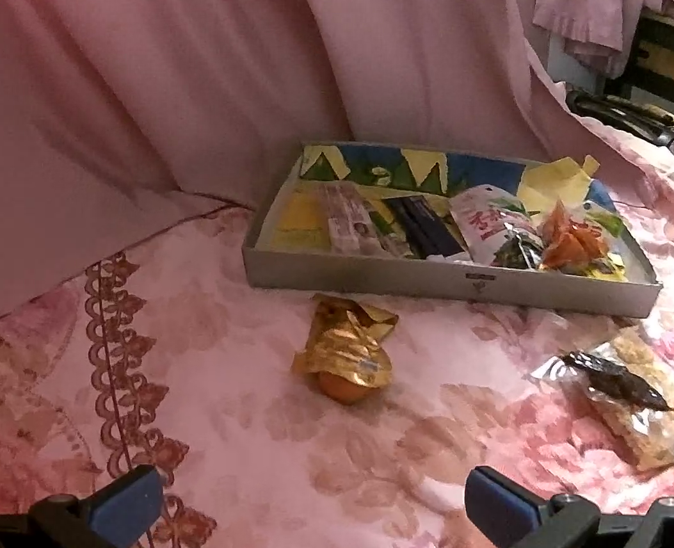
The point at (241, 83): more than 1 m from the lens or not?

nope

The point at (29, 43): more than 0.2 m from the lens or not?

yep

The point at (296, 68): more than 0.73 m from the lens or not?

nope

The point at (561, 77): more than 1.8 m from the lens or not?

nope

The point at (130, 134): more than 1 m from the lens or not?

nope

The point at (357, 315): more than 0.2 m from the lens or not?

yep

